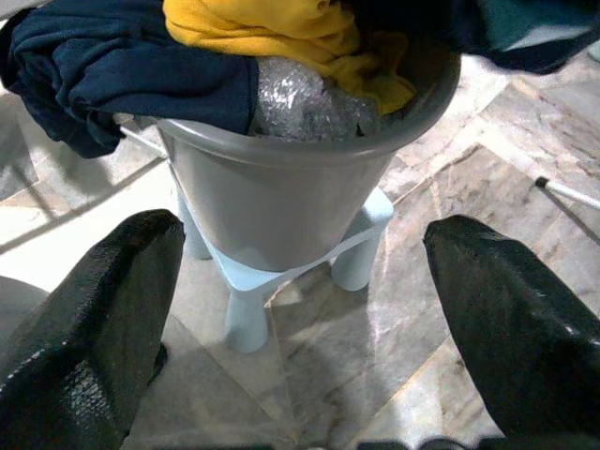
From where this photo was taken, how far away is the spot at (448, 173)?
102 cm

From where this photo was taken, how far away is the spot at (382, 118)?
32 cm

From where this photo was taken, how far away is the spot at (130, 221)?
8 cm

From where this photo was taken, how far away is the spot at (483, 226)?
9 cm

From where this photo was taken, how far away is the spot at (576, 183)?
106 cm

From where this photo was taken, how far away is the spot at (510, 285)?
7 cm

